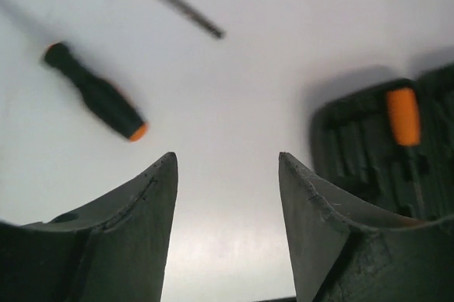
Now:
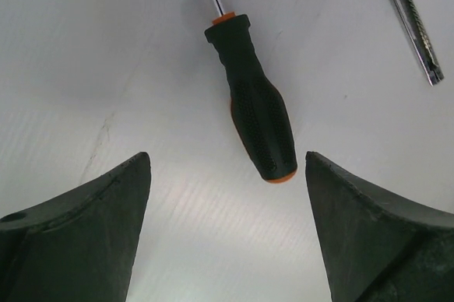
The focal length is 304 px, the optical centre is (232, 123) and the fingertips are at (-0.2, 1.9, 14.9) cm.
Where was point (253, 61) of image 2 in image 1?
[80, 65]
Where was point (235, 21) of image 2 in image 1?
[58, 47]
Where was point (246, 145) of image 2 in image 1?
[105, 119]
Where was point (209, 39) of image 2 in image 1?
[50, 63]
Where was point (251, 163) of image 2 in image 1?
[114, 131]
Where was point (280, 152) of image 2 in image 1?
[126, 117]
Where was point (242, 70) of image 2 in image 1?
[76, 73]
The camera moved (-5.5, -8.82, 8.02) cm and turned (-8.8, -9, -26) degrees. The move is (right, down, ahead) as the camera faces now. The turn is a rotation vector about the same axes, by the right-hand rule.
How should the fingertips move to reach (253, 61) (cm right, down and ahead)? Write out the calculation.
Match in image 1: (80, 65)
Lens distortion: small
Without the rotation = (80, 65) rotated by (8.8, 9, 26) degrees = (178, -31)
Disparity in y = -31 - 61 = -92 px
Pixels from centre = -31 - 123 = -154 px
Depth = (focal length * move down - pixels from centre * move ahead) / disparity = (304 * (-8.82) - (-154) * 8.02) / (-92) = (-2681.28 - (-1235.08)) / (-92) = -1446.2 / (-92) = 15.7 cm
Right of the camera = (x - centre x) * depth / focal length = (253 - 232) * 15.7 / 304 = 1.1 cm
Down from the camera = (y - centre y) * depth / focal length = (61 - 123) * 15.7 / 304 = -3.2 cm
From the fingertips = (right, down, depth) - fingertips = (1.1, -3.2, 15.7) - (-0.2, 1.9, 14.9) = (1.3, -5.1, 0.8) cm
Would closing now pinch that exact spot? no
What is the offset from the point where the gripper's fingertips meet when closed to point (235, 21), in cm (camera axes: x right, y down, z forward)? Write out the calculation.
Match in image 1: (58, 47)
Lens distortion: small
Without the rotation = (58, 47) rotated by (8.8, 9, 26) degrees = (166, -57)
Disparity in y = -57 - 21 = -78 px
Pixels from centre = -57 - 123 = -180 px
Depth = (focal length * move down - pixels from centre * move ahead) / disparity = (304 * (-8.82) - (-180) * 8.02) / (-78) = (-2681.28 - (-1443.6)) / (-78) = -1237.68 / (-78) = 15.9 cm
Right of the camera = (x - centre x) * depth / focal length = (235 - 232) * 15.9 / 304 = 0.2 cm
Down from the camera = (y - centre y) * depth / focal length = (21 - 123) * 15.9 / 304 = -5.3 cm
From the fingertips = (right, down, depth) - fingertips = (0.2, -5.3, 15.9) - (-0.2, 1.9, 14.9) = (0.4, -7.2, 1.0) cm
Would closing now pinch that exact spot? no
